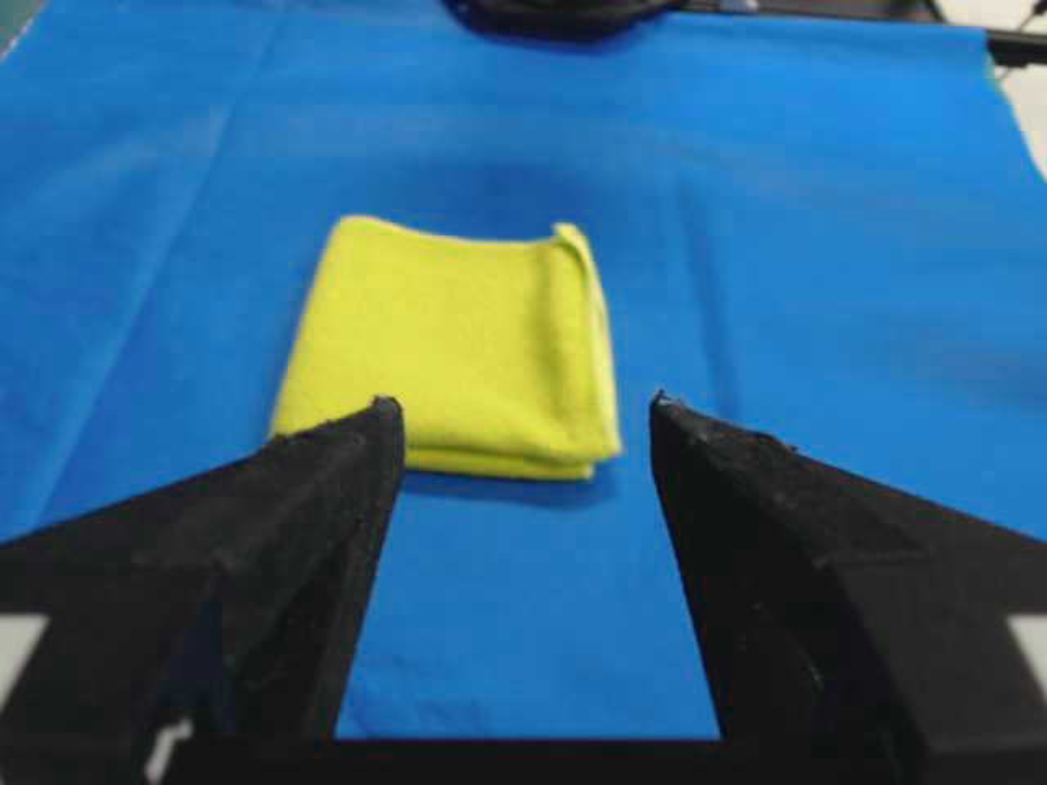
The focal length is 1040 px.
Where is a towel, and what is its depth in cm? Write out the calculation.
Position in the image: (450, 350)
Edge pixels: (292, 343), (613, 353)
Size in pixels = √((613 - 292)² + (353 - 343)²) = 321 px
True size ≈ 14.6 cm
Distance from the camera = focal length · true size / size in pixels = 1040 · 14.6 / 321 = 47.3 cm
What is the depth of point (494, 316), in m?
0.494
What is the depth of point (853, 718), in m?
0.088
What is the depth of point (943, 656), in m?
0.088
